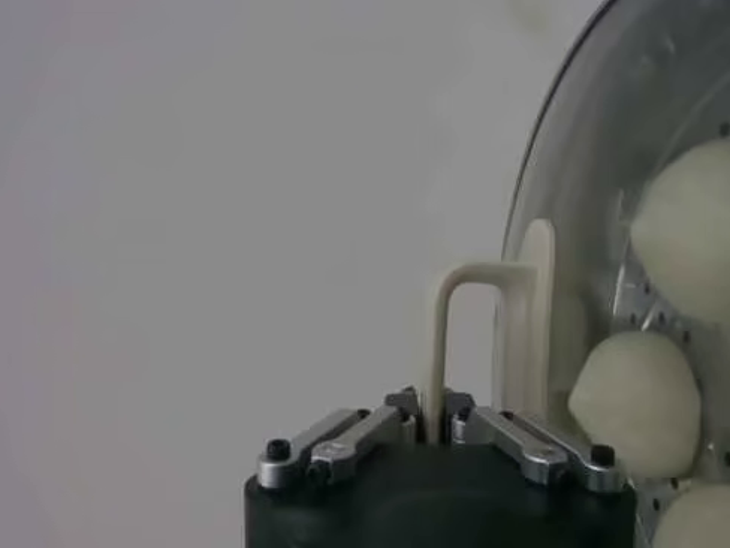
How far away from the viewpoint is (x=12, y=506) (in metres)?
0.509

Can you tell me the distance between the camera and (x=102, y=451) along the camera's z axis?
20.14 inches

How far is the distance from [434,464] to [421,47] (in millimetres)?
460

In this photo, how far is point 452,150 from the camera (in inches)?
20.30

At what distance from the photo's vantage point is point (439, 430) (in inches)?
8.53

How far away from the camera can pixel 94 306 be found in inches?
19.91

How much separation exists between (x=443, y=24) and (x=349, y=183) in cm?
19.3

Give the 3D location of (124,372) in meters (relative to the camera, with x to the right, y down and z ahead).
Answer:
(-0.238, 0.098, 0.511)

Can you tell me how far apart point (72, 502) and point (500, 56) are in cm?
63.0

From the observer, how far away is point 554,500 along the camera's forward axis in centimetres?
13.8

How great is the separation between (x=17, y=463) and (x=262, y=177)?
368mm

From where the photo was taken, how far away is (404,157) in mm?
516

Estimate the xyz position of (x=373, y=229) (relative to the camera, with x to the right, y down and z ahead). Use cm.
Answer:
(1.0, -4.6, 51.7)

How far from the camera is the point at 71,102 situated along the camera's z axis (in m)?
0.499

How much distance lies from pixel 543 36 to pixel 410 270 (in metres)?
0.286

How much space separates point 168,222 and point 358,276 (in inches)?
7.72

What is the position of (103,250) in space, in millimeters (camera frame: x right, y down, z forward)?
(-255, -23, 504)

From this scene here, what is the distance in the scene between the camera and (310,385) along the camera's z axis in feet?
1.691
